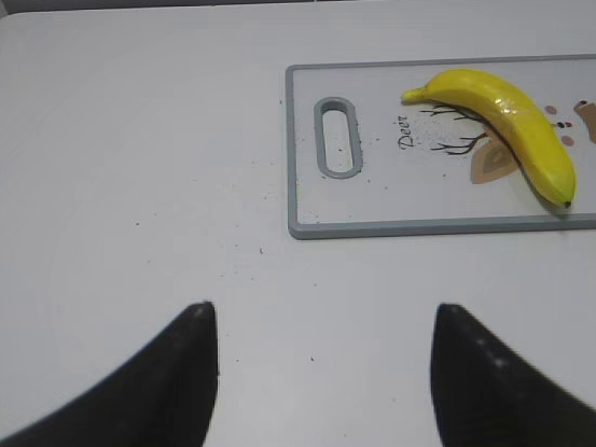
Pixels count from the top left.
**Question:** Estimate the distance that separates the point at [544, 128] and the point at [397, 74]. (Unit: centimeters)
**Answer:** 16.5 centimetres

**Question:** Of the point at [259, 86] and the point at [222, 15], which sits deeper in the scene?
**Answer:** the point at [222, 15]

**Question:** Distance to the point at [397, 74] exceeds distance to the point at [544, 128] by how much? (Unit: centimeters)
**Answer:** 10.3 centimetres

